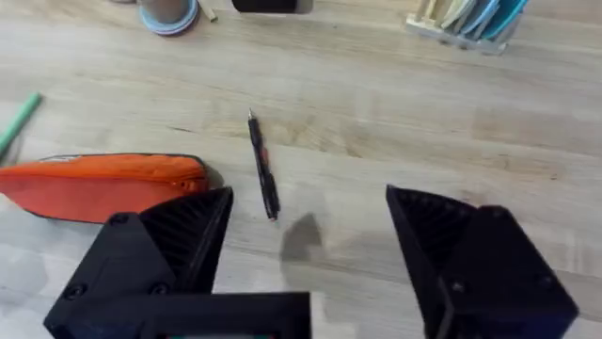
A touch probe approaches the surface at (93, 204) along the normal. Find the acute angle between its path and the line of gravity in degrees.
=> 53
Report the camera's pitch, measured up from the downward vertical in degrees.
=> 14
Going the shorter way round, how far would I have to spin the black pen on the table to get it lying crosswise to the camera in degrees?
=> 77
